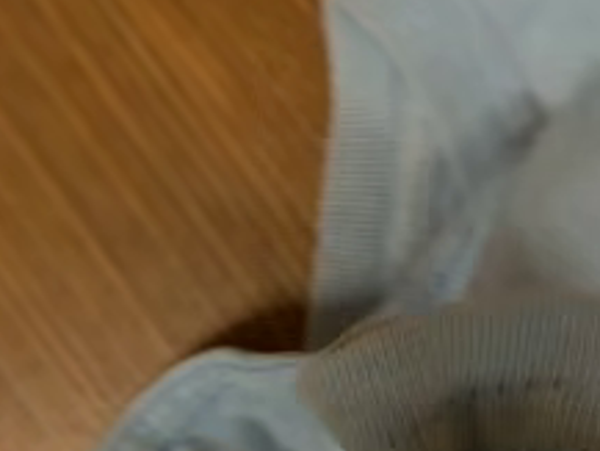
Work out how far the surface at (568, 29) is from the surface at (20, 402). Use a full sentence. In the real scene, the surface at (568, 29) and the surface at (20, 402) are separated by 15.0 centimeters, point to point.
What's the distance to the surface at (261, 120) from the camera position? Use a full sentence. In this image, the depth of the surface at (261, 120) is roughly 20.3 centimeters.
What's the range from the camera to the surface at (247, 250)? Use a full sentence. In camera coordinates, the surface at (247, 250) has a depth of 20.6 centimeters.
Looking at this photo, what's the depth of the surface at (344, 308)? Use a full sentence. The camera is separated from the surface at (344, 308) by 20.1 centimeters.
